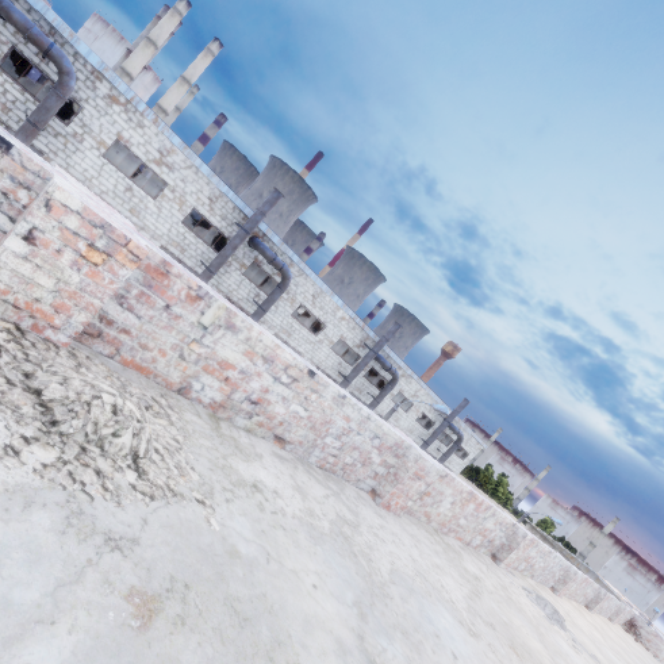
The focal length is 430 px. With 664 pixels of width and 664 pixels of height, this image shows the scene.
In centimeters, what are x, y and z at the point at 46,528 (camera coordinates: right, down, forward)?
(-101, 69, 145)

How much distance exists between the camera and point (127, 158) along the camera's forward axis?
34273 millimetres

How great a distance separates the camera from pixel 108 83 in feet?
57.6

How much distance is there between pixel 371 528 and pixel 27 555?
3.47m

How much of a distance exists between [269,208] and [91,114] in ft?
28.9

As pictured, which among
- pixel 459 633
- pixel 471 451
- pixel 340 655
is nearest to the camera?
pixel 340 655

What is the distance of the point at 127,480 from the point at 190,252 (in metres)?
22.0

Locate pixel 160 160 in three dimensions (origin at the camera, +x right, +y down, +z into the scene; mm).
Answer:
(-8127, -8062, 19818)

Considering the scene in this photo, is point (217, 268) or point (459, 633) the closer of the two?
point (459, 633)

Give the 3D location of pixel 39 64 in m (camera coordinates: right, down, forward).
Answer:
(-11.46, -10.46, 16.18)

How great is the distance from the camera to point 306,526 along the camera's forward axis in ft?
10.3

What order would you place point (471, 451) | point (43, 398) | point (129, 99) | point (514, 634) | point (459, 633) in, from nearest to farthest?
point (43, 398)
point (459, 633)
point (514, 634)
point (129, 99)
point (471, 451)

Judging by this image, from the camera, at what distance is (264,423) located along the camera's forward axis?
3.95 m

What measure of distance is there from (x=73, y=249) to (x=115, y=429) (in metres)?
1.05

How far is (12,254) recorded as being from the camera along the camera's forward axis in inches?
87.1

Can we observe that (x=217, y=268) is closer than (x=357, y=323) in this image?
Yes

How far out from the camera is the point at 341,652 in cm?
220

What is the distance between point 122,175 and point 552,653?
70.9ft

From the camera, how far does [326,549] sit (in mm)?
3079

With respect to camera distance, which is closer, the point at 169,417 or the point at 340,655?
the point at 340,655

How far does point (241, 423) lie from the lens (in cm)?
381

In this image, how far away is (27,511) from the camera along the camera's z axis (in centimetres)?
145

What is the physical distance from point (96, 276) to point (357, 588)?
8.64ft
